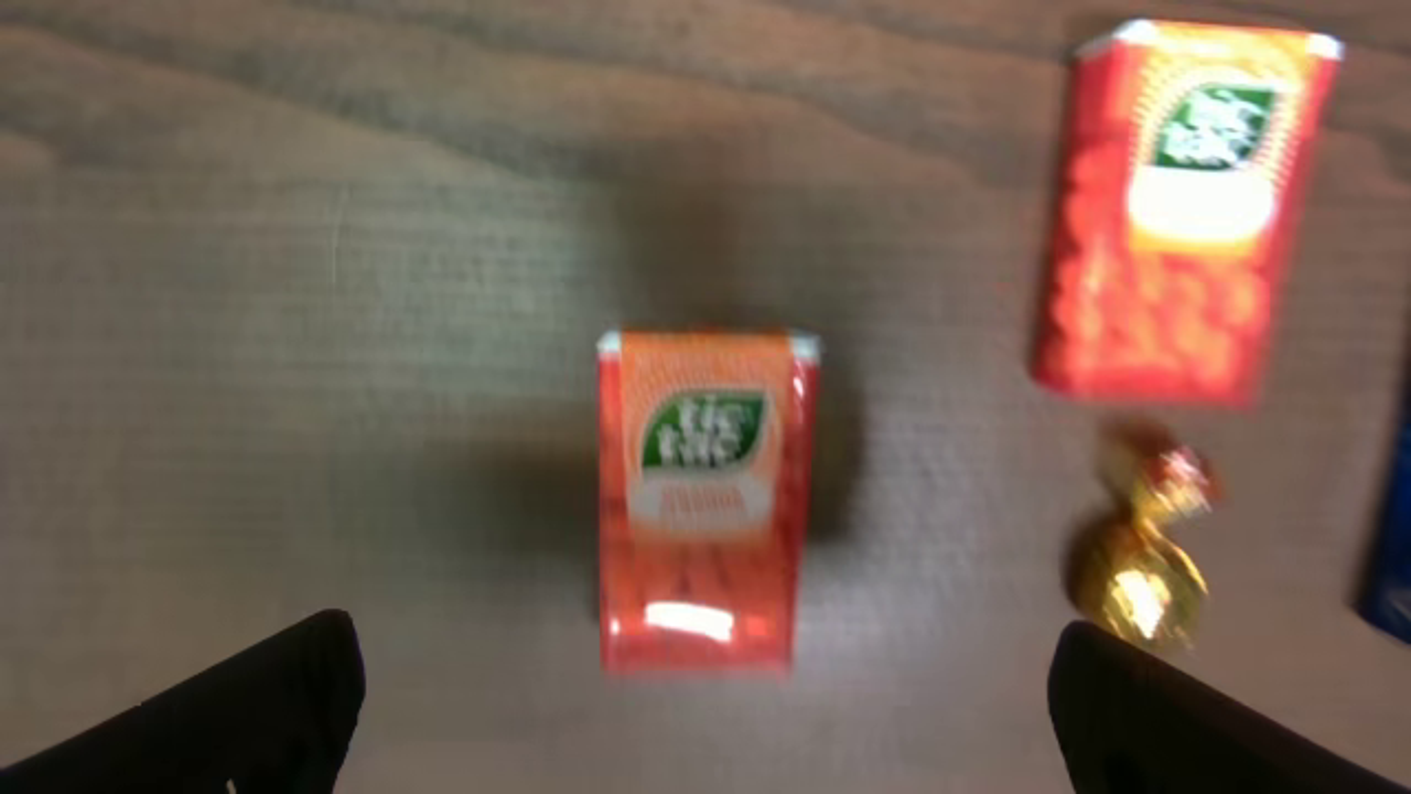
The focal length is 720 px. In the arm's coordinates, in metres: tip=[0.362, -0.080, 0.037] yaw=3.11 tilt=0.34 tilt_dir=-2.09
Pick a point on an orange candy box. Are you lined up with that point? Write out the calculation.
Orange candy box: pixel (695, 497)
Going straight down, the gripper lands at: (672, 556)
Gap right in the image: about 0.005 m
Gap up in the image: about 0.011 m
Image right, in the arm's axes = (cos(yaw), sin(yaw)) = (cos(3.11), sin(3.11)) = (-1.000, 0.032)
Image up, in the arm's axes = (-sin(yaw), cos(yaw)) = (-0.032, -1.000)
Move = gap right * image right + gap up * image up = 0.005 * (-1.000, 0.032) + 0.011 * (-0.032, -1.000) = (-0.005, -0.011) m
Target = tip + move = (0.362, -0.080) + (-0.005, -0.011) = (0.357, -0.091) m
Distance to move = sqrt((-0.005)^2 + (-0.011)^2) = 0.012 m
Lined up (within 0.02 m)? 0.012 < 0.02, so yes
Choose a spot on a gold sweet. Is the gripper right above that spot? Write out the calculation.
Gold sweet: pixel (1147, 554)
Going straight down, the gripper lands at: (672, 556)
Gap right in the image: about 0.096 m
Gap up in the image: about -0.004 m
Image right, in the arm's axes = (cos(yaw), sin(yaw)) = (cos(3.11), sin(3.11)) = (-1.000, 0.032)
Image up, in the arm's axes = (-sin(yaw), cos(yaw)) = (-0.032, -1.000)
Move = gap right * image right + gap up * image up = 0.096 * (-1.000, 0.032) + (-0.004) * (-0.032, -1.000) = (-0.096, 0.007) m
Target = tip + move = (0.362, -0.080) + (-0.096, 0.007) = (0.266, -0.073) m
Distance to move = sqrt((-0.096)^2 + 0.007^2) = 0.096 m
Lined up (within 0.02 m)? 0.096 >= 0.02, so no
